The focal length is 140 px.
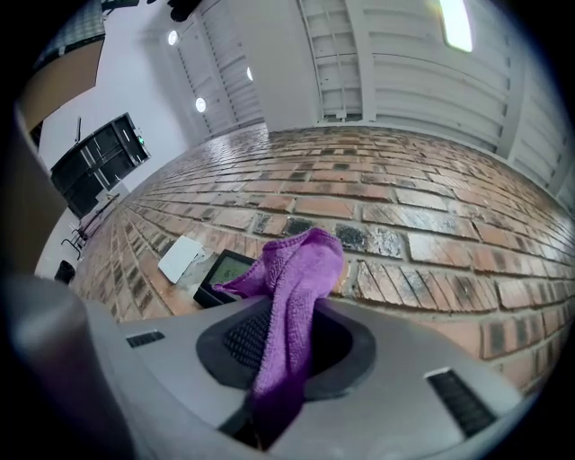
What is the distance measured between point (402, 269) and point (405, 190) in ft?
0.624

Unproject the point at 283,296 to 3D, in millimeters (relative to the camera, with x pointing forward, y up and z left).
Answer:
(88, -48, 3)

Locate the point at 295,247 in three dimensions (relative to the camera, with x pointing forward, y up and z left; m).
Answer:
(0.101, -0.015, -0.005)

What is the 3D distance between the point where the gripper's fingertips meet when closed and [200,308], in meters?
0.137

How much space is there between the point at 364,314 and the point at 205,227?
1.057 feet

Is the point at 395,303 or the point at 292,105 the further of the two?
the point at 292,105

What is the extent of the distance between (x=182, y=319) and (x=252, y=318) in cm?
3.9

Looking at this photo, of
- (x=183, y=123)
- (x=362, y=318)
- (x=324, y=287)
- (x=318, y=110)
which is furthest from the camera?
(x=183, y=123)

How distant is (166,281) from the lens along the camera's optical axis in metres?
0.196

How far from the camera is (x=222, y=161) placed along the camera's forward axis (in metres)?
0.686

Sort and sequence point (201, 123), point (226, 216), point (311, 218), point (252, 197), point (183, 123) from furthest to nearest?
point (201, 123) > point (183, 123) > point (252, 197) > point (226, 216) > point (311, 218)

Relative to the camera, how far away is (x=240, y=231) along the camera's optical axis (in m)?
0.244

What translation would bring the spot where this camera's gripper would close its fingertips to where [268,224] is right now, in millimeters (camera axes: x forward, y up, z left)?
(134, 59, 29)

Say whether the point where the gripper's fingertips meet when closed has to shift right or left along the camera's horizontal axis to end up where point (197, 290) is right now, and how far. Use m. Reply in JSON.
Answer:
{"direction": "left", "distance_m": 0.123}

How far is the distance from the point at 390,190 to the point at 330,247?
0.763 ft

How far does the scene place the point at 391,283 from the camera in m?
0.127

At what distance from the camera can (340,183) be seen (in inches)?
11.01

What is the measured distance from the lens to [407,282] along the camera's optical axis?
121mm

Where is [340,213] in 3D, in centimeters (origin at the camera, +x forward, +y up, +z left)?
(22.1, 2.4, -8.8)

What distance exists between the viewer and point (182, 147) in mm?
3882

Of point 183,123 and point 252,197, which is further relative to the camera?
point 183,123

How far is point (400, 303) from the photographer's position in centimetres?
11.0

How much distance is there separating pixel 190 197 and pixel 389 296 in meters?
0.611

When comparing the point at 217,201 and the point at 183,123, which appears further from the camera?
the point at 183,123

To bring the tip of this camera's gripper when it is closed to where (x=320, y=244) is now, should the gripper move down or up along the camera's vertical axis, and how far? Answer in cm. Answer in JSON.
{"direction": "up", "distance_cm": 3.9}

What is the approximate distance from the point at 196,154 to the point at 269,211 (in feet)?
6.565

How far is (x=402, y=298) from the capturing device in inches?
4.41
